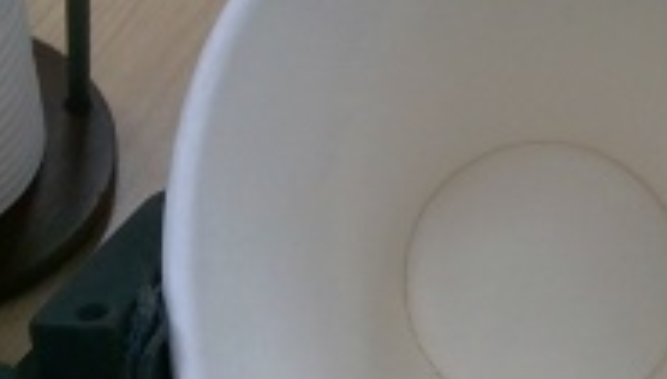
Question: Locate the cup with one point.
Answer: (578, 250)

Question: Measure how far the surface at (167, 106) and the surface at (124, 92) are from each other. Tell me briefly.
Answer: Close to 16 mm.

